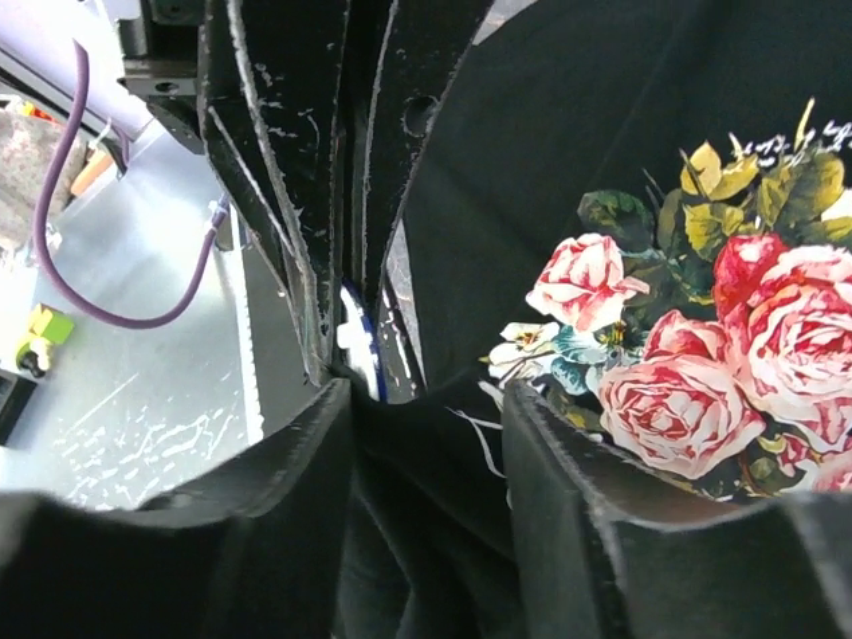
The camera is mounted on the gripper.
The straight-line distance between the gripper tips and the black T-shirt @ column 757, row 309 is 16.9 centimetres.
